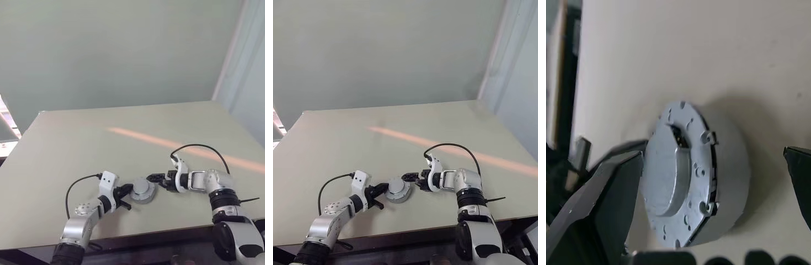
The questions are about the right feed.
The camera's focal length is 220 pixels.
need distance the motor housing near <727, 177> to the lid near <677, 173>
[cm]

Estimated: 3.0 cm.

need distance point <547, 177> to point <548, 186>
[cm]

Estimated: 0.8 cm.

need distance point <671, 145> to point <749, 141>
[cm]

Estimated: 5.1 cm.

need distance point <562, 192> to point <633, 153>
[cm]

Estimated: 12.4 cm.

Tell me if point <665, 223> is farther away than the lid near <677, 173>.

Yes

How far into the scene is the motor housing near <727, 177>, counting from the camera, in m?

Maybe 0.109 m.

